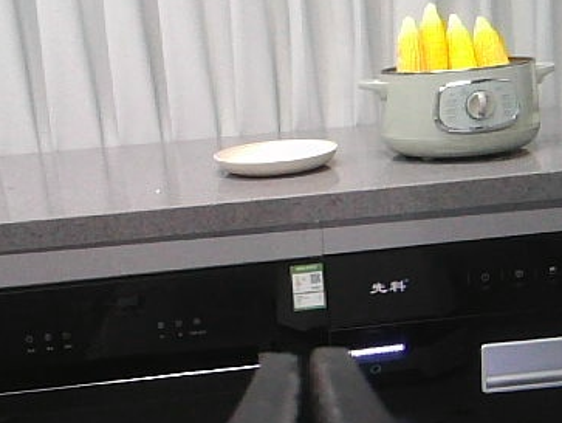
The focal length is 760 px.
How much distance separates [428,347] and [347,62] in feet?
2.389

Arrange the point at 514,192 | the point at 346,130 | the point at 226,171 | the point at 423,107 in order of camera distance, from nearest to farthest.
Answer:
the point at 514,192, the point at 423,107, the point at 226,171, the point at 346,130

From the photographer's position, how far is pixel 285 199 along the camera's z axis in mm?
1008

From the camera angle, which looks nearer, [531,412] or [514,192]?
[514,192]

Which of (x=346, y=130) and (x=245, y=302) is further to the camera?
(x=346, y=130)

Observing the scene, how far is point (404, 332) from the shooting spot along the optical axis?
106.6 cm

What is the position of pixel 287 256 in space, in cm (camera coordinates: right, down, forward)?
(0.8, 6.1, 103.4)

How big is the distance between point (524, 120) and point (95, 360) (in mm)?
691

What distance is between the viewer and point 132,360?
3.473 ft

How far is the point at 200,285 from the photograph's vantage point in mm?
1039

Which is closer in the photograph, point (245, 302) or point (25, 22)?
point (245, 302)

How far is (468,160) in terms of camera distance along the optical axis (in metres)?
1.124

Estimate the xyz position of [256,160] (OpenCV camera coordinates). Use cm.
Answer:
(-4.0, -8.3, 124.2)

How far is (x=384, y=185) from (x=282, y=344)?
26.2 cm

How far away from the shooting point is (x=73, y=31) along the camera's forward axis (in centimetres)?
156.5

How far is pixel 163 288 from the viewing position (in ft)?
3.406

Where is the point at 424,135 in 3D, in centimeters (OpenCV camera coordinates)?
(20.8, -11.0, 110.7)

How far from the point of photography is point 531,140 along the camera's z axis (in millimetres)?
1146

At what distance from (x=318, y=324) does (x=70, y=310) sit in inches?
13.12

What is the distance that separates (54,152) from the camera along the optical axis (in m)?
1.599

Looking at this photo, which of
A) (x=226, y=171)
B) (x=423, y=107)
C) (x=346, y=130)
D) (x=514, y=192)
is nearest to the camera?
(x=514, y=192)

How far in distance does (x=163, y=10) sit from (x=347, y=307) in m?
0.804

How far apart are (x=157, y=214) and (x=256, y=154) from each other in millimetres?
300
